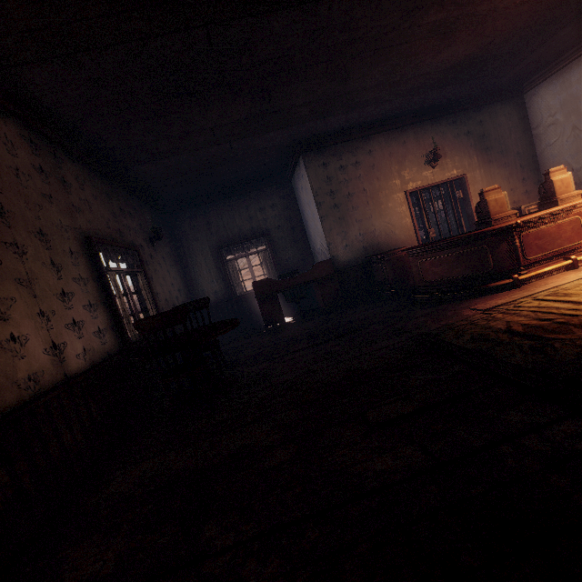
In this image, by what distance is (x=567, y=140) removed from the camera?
22.2 feet

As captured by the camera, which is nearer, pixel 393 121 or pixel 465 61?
pixel 465 61

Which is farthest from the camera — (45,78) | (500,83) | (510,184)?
(510,184)

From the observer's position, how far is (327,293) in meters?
6.84

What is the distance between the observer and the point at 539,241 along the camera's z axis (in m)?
4.46

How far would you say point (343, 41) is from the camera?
3869 millimetres

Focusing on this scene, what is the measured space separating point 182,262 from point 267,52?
6.09 meters

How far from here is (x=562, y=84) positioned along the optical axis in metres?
6.55

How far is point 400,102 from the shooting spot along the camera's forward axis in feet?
20.3

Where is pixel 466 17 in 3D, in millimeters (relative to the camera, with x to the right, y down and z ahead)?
(2486, -3881, 4133)

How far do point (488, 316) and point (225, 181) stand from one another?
6.72 m

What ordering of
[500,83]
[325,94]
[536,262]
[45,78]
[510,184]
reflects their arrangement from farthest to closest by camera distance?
[510,184] → [500,83] → [325,94] → [536,262] → [45,78]

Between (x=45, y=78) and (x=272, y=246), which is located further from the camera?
(x=272, y=246)

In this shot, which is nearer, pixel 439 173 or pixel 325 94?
pixel 325 94

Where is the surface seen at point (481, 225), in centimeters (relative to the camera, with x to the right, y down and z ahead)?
(310, -106, 473)

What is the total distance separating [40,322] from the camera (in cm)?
269

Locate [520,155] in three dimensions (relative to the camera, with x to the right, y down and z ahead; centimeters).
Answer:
(590, -347, 748)

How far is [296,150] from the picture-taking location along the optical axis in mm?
6820

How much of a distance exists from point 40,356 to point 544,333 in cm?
454

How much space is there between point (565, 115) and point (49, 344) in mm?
10453

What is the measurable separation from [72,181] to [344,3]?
13.3 ft

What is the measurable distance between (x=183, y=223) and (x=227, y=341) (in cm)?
387

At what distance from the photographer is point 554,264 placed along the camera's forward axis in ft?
14.9
